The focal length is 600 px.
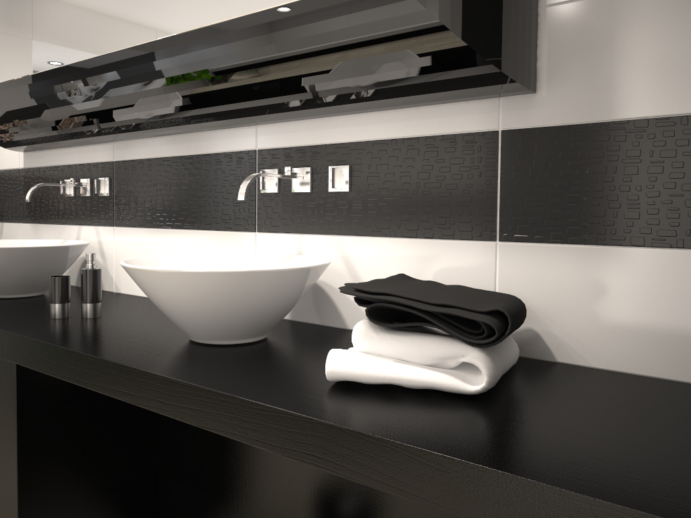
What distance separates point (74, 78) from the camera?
2.22 metres

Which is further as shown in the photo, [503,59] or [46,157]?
[46,157]

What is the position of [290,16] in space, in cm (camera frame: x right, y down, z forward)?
(-14, -58, 156)

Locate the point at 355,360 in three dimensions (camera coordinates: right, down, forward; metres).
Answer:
(0.02, 0.24, 1.18)

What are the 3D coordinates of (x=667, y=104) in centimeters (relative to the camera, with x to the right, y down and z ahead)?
(68, -28, 126)

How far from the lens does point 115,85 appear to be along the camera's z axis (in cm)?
208

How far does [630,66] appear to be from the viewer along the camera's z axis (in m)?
1.30

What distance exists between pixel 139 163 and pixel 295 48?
1.11 metres

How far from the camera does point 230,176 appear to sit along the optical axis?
6.85 feet

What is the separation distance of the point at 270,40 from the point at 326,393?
38.0 inches

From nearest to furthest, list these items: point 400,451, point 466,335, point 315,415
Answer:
point 400,451 → point 315,415 → point 466,335

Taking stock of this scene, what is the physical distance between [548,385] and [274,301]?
26.1 inches

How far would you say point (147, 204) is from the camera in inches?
94.0

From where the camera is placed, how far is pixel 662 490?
2.48 feet

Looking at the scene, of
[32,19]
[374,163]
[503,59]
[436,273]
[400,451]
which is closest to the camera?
[400,451]

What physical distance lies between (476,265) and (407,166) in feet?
1.10

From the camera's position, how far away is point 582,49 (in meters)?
1.36

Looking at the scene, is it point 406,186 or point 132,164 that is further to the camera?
point 132,164

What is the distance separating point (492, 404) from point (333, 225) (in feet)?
2.80

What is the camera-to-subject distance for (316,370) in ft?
4.31

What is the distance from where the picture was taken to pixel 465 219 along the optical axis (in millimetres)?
1548

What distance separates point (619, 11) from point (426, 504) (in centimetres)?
110

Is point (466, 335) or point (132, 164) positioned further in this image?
point (132, 164)
